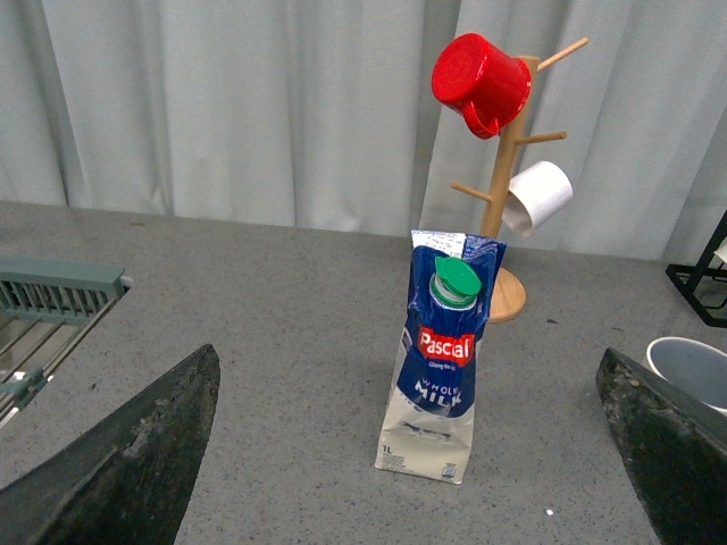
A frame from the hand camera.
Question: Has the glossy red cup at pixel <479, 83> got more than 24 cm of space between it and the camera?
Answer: Yes

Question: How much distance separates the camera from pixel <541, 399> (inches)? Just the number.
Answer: 18.1

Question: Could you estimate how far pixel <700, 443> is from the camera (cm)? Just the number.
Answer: 7.2

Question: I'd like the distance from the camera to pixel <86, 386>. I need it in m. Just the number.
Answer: 0.440

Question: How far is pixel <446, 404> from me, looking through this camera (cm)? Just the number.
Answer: 29.3

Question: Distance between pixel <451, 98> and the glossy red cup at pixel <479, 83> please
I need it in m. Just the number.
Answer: 0.029

